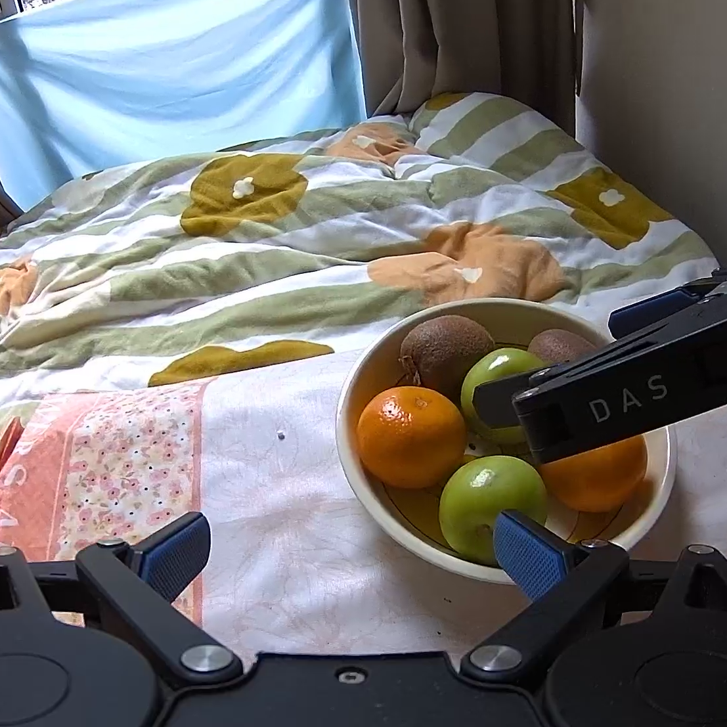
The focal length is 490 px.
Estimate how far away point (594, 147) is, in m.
1.130
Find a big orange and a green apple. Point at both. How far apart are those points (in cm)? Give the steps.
Big orange: at (412, 432), depth: about 24.7 cm
Green apple: at (492, 485), depth: about 21.7 cm
Difference in the image plane: about 4.1 cm
Depth difference = 24.7 - 21.7 = 3.0 cm
Straight-line distance = sqrt(difference in the image plane^2 + depth difference^2) = sqrt(4.1^2 + 3.0^2) = 5.1 cm
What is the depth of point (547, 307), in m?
0.316
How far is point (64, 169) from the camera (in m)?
1.212
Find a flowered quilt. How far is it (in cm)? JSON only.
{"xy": [163, 272], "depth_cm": 75.0}
